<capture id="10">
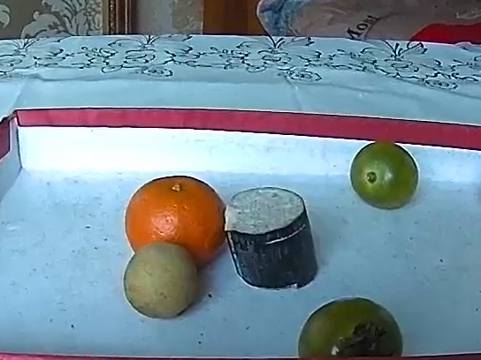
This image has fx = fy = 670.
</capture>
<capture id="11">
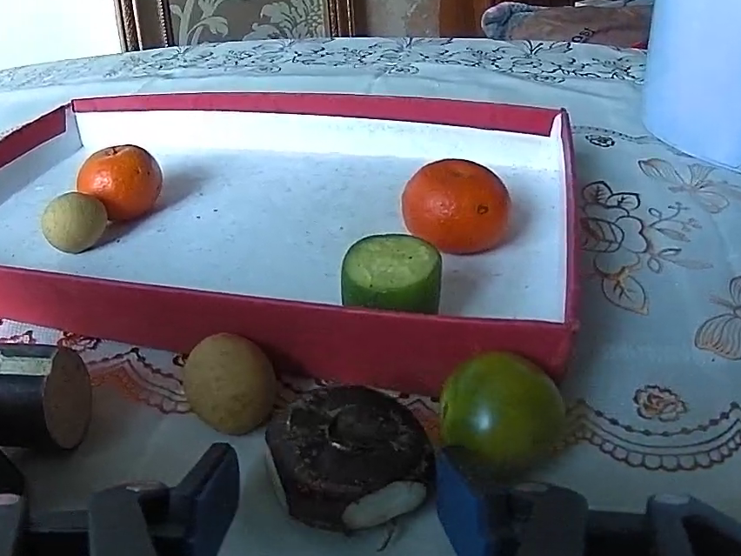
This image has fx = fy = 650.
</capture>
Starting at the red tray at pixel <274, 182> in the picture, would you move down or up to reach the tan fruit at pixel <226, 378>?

Down

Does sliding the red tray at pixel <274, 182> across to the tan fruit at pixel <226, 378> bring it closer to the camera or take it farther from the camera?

Closer

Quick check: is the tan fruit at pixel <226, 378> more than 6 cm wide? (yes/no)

No

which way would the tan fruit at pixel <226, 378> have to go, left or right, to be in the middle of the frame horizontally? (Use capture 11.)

Right

